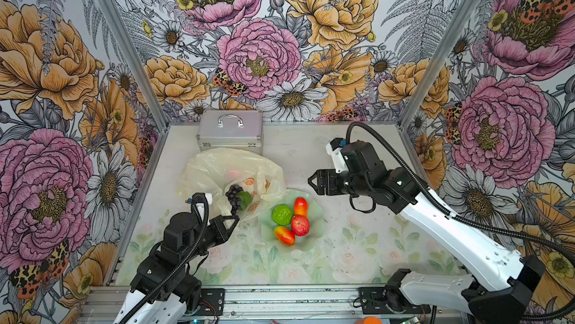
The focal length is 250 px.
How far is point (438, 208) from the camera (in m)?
0.458
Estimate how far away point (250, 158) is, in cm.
95.0
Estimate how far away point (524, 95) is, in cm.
68.4
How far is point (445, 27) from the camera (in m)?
0.935
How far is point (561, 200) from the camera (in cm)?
59.5
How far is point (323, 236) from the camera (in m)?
0.874
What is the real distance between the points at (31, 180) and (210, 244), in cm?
44.4
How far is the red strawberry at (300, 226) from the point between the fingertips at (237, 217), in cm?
22.9
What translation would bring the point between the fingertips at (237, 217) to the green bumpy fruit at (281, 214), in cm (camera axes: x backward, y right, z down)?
-13.3, 13.4, 2.7
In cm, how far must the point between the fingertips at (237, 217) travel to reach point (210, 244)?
12.5
